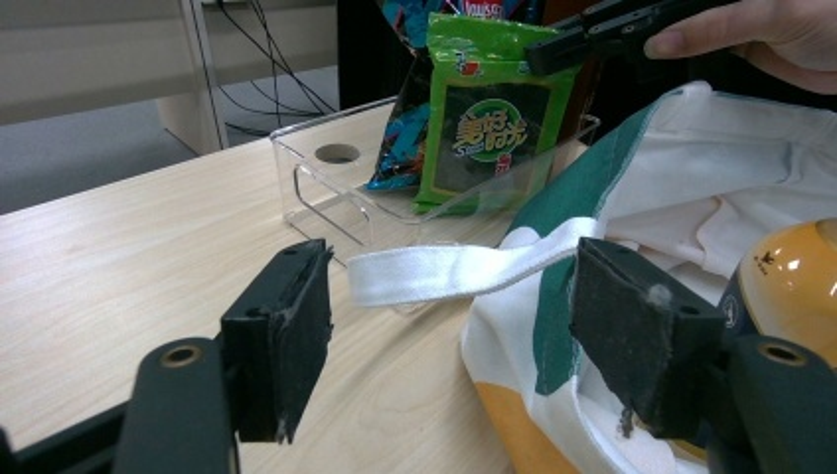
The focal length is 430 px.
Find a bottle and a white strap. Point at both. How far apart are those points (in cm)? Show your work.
Bottle: pixel (776, 303), depth ~ 14.9 cm
White strap: pixel (419, 273), depth ~ 17.4 cm
Gap across the image ~ 12.6 cm
Depth gap = 17.4 - 14.9 = 2.5 cm
Straight-line distance = sqrt(gap across the image**2 + depth gap**2) = sqrt(12.6**2 + 2.5**2) = 12.8 cm
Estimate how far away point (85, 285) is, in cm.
29.0
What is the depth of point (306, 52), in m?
1.667
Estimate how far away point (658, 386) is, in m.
0.073
